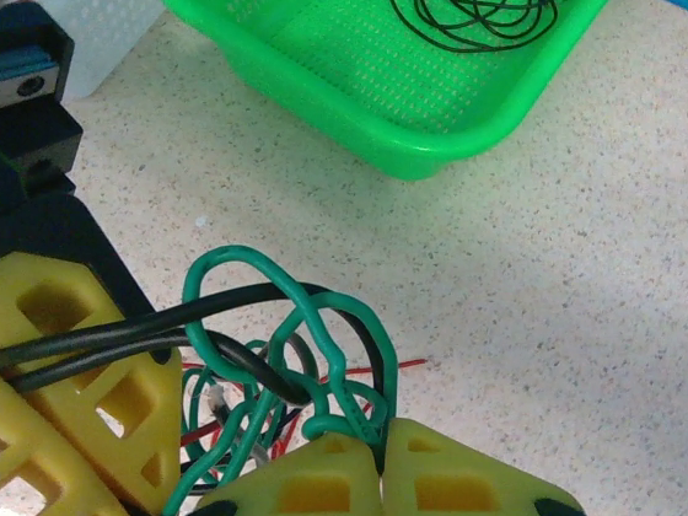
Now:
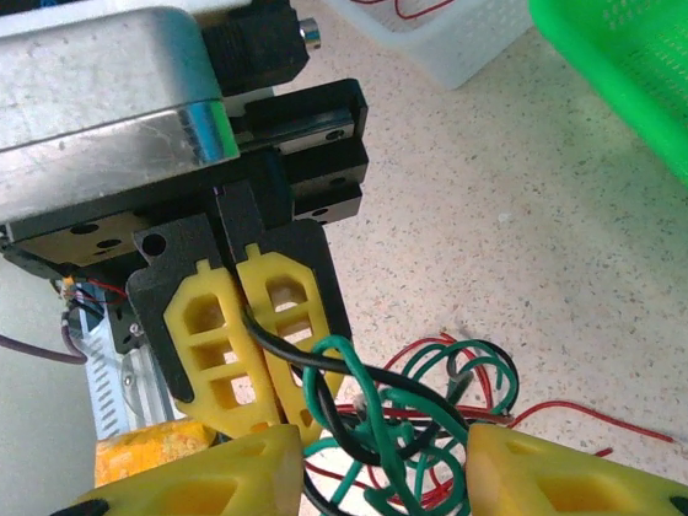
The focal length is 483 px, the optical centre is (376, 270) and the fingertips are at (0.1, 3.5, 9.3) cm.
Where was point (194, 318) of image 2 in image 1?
out of view
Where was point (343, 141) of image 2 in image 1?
[41, 100]
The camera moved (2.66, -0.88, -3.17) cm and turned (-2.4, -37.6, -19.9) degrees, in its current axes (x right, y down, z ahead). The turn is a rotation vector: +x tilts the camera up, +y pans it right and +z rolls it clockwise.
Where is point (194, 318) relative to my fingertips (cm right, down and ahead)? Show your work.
In image 1: out of view, so can't triangulate
Estimated depth ≈ 13.2 cm
Right of the camera = (x − centre x) × depth ÷ focal length = (194 − 376) × 13.2 ÷ 483 = -5.0 cm
Down from the camera = (y − centre y) × depth ÷ focal length = (318 − 270) × 13.2 ÷ 483 = 1.3 cm
From the fingertips = (right, down, depth) − fingertips = (-5.0, 1.3, 13.2) − (0.1, 3.5, 9.3) = (-5.1, -2.2, 3.9) cm
Between the fingers? no
